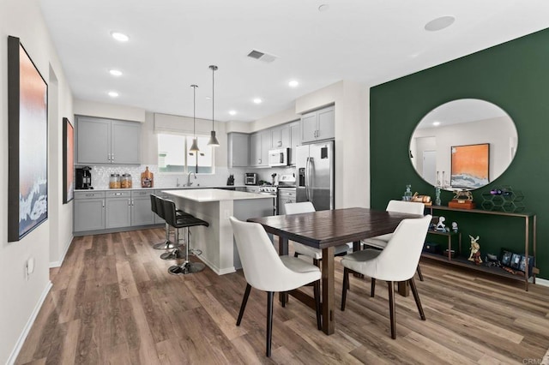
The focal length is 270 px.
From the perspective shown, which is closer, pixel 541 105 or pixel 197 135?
pixel 541 105

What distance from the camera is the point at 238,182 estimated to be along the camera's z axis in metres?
7.73

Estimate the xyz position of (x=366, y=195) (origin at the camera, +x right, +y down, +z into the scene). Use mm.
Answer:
(1590, 229, 4691)

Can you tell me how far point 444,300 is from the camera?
2.55 metres

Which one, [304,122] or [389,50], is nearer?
[389,50]

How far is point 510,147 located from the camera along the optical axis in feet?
10.2

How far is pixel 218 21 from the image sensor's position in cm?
268

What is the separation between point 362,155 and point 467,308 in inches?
107

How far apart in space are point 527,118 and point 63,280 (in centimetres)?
546

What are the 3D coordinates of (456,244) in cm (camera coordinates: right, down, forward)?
(242, 83, 362)

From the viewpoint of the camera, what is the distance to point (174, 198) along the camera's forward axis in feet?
16.3

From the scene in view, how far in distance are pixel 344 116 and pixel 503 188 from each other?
2.23 metres

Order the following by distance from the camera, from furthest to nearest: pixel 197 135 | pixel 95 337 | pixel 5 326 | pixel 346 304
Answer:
pixel 197 135
pixel 346 304
pixel 95 337
pixel 5 326

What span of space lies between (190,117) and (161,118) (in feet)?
2.26

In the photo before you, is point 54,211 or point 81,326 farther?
point 54,211

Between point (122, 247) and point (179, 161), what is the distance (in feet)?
9.49

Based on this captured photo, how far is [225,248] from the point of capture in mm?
3271

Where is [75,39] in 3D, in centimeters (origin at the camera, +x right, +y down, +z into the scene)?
(-221, -159, 302)

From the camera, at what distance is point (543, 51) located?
2891 millimetres

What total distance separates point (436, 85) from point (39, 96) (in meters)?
4.50

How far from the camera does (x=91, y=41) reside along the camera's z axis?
3.06 meters

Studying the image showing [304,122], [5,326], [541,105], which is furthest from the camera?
[304,122]

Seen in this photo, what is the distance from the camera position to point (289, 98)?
5223 millimetres
